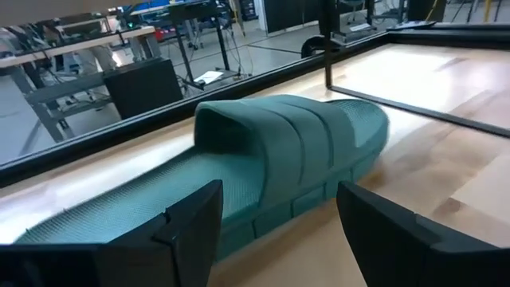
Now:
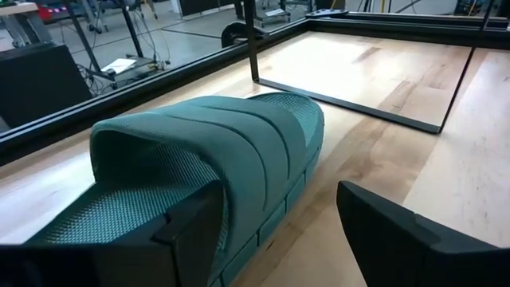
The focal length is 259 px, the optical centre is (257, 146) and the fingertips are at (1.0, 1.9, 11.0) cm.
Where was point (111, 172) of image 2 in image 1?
[205, 139]
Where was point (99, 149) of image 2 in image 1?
[199, 121]
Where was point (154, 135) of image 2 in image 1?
[232, 114]
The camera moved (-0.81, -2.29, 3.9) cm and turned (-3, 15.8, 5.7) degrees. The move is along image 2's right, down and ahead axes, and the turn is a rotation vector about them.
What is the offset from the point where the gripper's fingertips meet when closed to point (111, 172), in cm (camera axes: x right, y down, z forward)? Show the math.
In image 1: (205, 139)
Lens distortion: small
Without the rotation = (205, 139) rotated by (3, -15.8, -5.7) degrees = (123, 133)
Disparity in y = 133 - 172 = -39 px
Pixels from centre = 133 - 146 = -13 px
Depth = (focal length × move down - pixels from centre × move ahead) / disparity = (259 × (-2.29) - (-13) × 3.9) / (-39) = (-593.11 - (-50.7)) / (-39) = -542.41 / (-39) = 13.9 cm
Right of the camera = (x - centre x) × depth / focal length = (111 - 257) × 13.9 / 259 = -7.8 cm
Down from the camera = (y - centre y) × depth / focal length = (172 - 146) × 13.9 / 259 = 1.4 cm
From the fingertips = (right, down, depth) - fingertips = (-7.8, 1.4, 13.9) - (1.0, 1.9, 11.0) = (-8.8, -0.5, 2.9) cm
Between the fingers? no
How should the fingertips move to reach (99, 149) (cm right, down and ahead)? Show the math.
In image 1: (199, 121)
Lens distortion: small
Without the rotation = (199, 121) rotated by (3, -15.8, -5.7) degrees = (113, 114)
Disparity in y = 114 - 149 = -35 px
Pixels from centre = 114 - 146 = -32 px
Depth = (focal length × move down - pixels from centre × move ahead) / disparity = (259 × (-2.29) - (-32) × 3.9) / (-35) = (-593.11 - (-124.8)) / (-35) = -468.31 / (-35) = 13.4 cm
Right of the camera = (x - centre x) × depth / focal length = (99 - 257) × 13.4 / 259 = -8.2 cm
Down from the camera = (y - centre y) × depth / focal length = (149 - 146) × 13.4 / 259 = 0.2 cm
From the fingertips = (right, down, depth) - fingertips = (-8.2, 0.2, 13.4) - (1.0, 1.9, 11.0) = (-9.2, -1.7, 2.4) cm
Between the fingers? no
